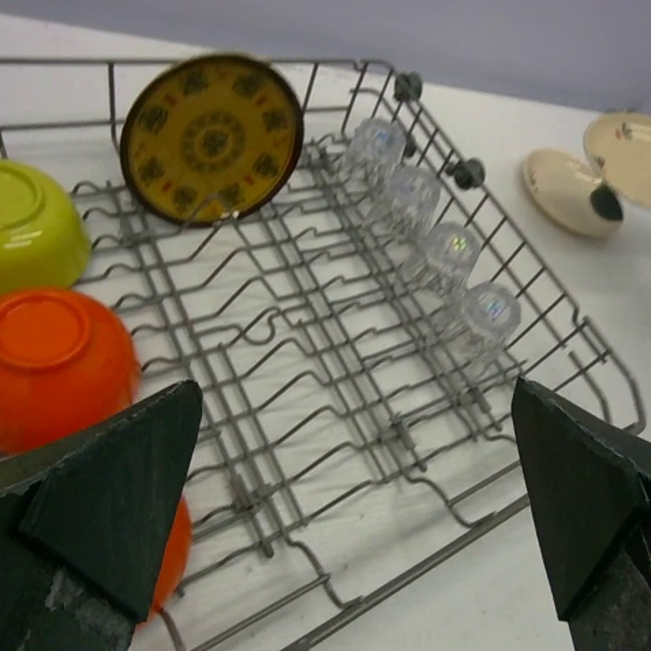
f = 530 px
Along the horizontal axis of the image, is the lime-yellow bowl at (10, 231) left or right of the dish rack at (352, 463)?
left
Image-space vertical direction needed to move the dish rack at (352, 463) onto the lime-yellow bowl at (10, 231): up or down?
up
